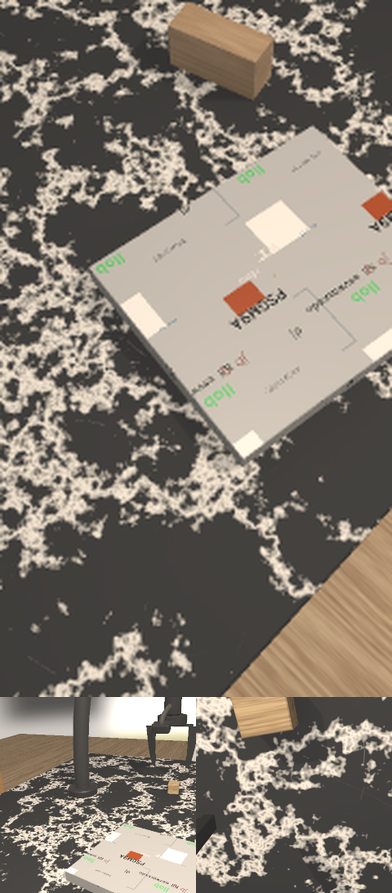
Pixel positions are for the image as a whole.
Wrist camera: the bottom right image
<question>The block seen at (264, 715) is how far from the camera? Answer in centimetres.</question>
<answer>14.4 centimetres</answer>
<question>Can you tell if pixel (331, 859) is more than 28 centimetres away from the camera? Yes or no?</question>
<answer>no</answer>
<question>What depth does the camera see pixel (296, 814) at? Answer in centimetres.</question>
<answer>19.8 centimetres</answer>
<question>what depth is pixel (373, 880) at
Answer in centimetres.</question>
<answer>21.2 centimetres</answer>
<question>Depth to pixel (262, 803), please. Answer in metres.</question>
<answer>0.198 metres</answer>
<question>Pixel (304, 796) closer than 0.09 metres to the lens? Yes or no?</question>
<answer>no</answer>
